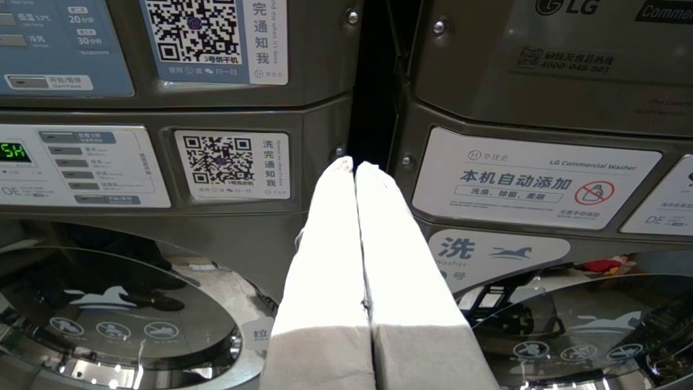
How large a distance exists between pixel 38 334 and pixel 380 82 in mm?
691

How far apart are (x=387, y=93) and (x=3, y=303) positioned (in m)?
0.642

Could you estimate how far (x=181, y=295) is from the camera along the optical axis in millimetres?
604

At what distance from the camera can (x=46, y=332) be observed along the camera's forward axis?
68.9cm

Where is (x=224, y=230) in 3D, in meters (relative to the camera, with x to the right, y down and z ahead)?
(-0.134, 0.039, 0.476)

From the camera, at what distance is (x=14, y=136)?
362 mm

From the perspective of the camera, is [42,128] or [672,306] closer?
[42,128]

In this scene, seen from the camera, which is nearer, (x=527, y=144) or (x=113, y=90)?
(x=113, y=90)

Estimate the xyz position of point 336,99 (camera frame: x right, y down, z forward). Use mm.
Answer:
(-10, -82, 381)

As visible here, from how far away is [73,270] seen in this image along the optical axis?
22.14 inches

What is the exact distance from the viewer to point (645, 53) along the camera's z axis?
1.046 feet

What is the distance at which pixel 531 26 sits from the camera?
30.6cm

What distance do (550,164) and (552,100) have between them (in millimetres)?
71

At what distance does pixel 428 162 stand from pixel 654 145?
0.596ft

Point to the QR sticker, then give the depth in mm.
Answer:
(232, 163), 407 mm

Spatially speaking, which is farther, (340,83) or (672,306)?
(672,306)

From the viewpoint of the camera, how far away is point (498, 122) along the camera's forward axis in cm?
36.7

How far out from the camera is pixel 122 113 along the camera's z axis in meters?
0.354
